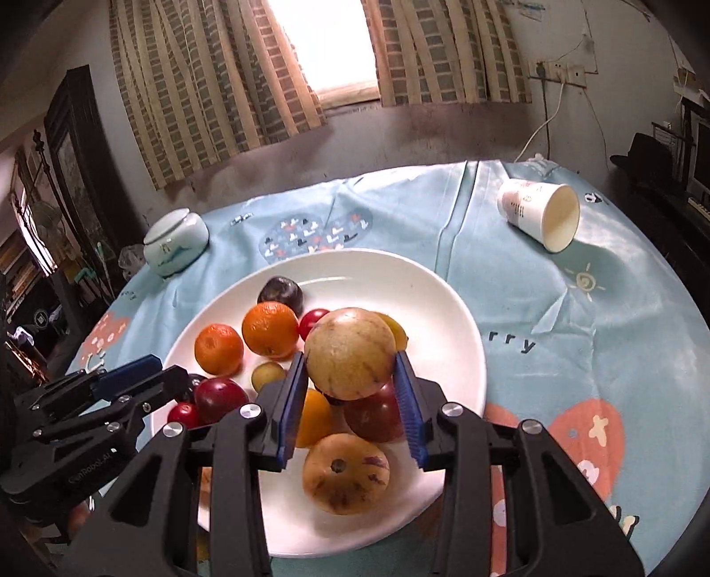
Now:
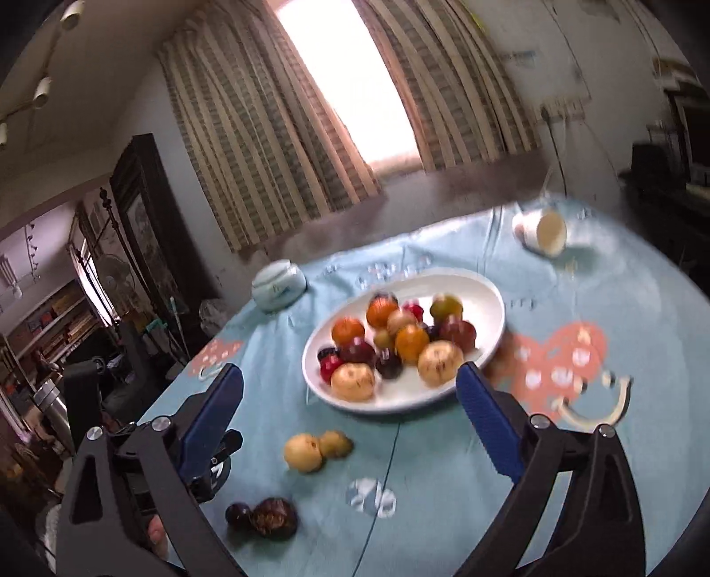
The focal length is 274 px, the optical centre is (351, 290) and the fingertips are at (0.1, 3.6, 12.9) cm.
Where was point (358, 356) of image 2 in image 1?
[217, 410]
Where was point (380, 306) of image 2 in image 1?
[266, 314]
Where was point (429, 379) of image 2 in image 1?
[318, 508]
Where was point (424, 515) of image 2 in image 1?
out of view
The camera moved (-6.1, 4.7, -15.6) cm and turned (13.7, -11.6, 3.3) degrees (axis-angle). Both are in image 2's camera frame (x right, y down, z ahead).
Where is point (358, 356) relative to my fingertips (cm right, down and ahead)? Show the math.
Match in image 1: (217, 410)
Lens distortion: too large to triangulate
Depth by eye ≈ 30.0 cm
Right of the camera ≈ 0.8 cm
Down from the camera ≈ 7.4 cm
Offset = (right, down, depth) - fingertips = (0.8, 7.4, 30.0) - (0.1, 3.6, 12.9) = (0.7, 3.8, 17.1) cm
Between the fingers? no
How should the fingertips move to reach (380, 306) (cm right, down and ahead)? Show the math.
Match in image 1: (266, 314)
Lens distortion: small
Without the rotation = (266, 314) rotated by (-13.7, 11.6, -3.3) degrees = (325, 384)
Shift in y = 384 - 306 = 78 px
Pixels from centre = 384 - 290 = 94 px
Depth = (focal length · move down - pixels from centre · move ahead) / shift = (274 · 4.7 - 94 · (-15.6)) / 78 = (1287.8 - (-1466.4)) / 78 = 2754.2 / 78 = 35.3 cm
Right of the camera = (x - centre x) · depth / focal length = (380 - 351) · 35.3 / 274 = 3.7 cm
Down from the camera = (y - centre y) · depth / focal length = (306 - 290) · 35.3 / 274 = 2.1 cm
Offset = (right, down, depth) - fingertips = (3.7, 2.1, 35.3) - (0.1, 3.6, 12.9) = (3.6, -1.5, 22.4) cm
Between the fingers? no
